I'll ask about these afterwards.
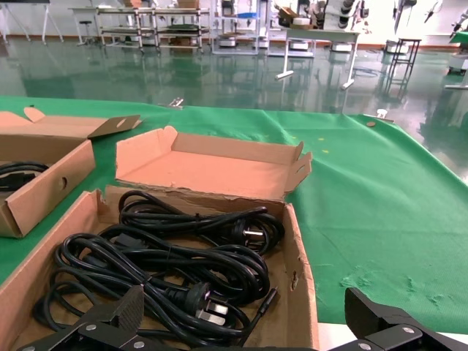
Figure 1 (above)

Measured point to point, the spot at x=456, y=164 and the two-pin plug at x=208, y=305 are 201.6 cm apart.
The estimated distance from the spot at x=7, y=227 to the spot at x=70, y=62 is 453.6 cm.
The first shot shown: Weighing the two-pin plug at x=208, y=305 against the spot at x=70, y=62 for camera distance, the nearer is the two-pin plug at x=208, y=305.
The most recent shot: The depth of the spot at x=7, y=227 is 32.7 cm.
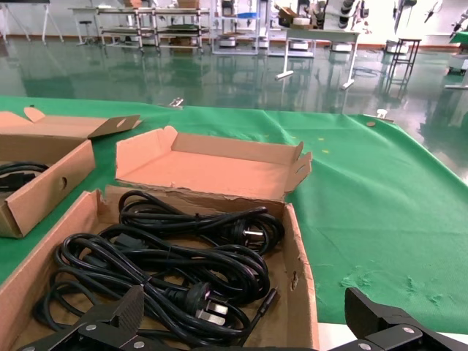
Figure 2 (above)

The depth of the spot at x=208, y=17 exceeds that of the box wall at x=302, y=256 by 419.7 cm.
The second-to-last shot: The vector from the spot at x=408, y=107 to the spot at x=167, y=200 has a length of 284.0 cm.
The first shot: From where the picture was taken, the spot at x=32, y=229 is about 35.2 cm away.
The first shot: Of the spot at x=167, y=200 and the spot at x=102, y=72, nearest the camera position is the spot at x=167, y=200.
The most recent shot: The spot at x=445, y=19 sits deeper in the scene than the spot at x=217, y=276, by 355.8 cm.
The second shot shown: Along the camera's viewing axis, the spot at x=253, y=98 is 278.3 cm out.
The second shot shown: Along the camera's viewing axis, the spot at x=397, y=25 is 347.9 cm out.
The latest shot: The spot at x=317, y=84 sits 312.2 cm from the camera.
